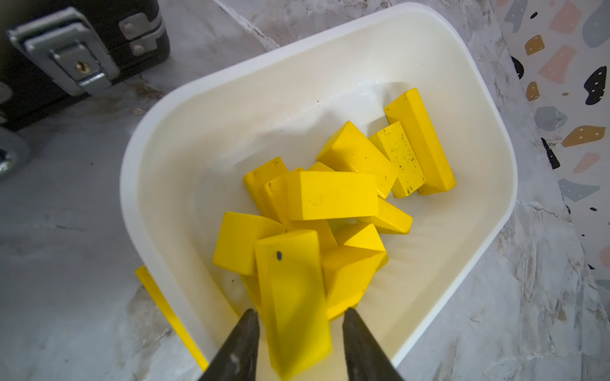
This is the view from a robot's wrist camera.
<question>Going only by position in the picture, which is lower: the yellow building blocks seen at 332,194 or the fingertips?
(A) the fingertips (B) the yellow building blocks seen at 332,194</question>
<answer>A</answer>
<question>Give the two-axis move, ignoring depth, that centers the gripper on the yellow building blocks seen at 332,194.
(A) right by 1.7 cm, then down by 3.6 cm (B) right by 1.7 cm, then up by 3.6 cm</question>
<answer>B</answer>
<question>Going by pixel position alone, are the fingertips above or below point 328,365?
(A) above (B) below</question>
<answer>A</answer>
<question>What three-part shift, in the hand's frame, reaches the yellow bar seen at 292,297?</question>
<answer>left by 0.4 cm, then up by 0.5 cm, then forward by 0.6 cm</answer>
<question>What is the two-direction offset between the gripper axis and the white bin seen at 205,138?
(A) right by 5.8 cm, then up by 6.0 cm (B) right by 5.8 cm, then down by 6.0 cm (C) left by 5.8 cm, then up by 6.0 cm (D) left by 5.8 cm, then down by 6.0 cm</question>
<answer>C</answer>
